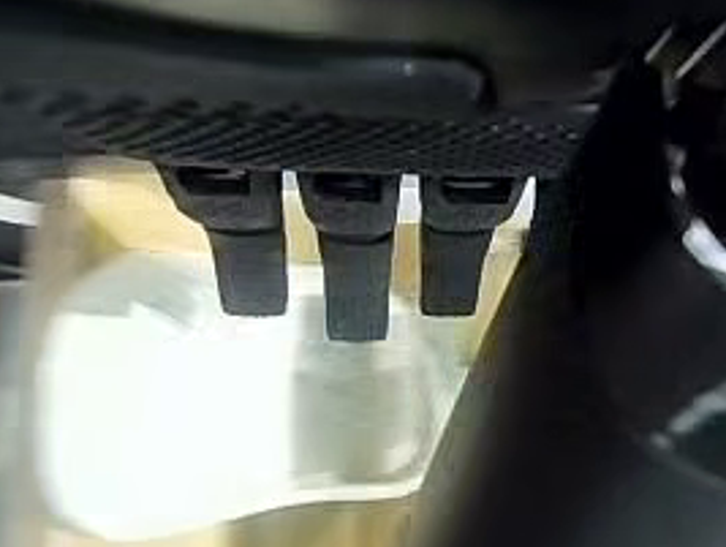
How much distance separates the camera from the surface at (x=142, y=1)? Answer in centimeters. About 5.7 cm
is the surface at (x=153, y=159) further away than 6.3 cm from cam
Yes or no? Yes
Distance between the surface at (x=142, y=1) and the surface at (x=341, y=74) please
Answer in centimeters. About 1.4 cm
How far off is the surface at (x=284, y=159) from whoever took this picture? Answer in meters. About 0.081 m
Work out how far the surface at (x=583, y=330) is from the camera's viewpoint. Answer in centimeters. About 6.2 cm
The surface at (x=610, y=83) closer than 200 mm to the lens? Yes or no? Yes
